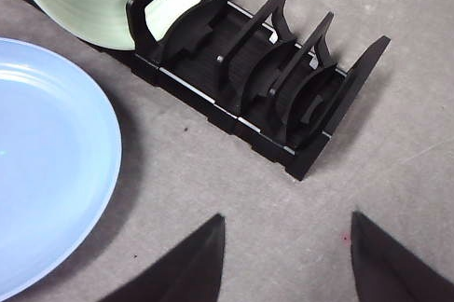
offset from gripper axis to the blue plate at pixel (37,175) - left 175 millimetres; down 67 millimetres
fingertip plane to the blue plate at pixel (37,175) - 159 millimetres
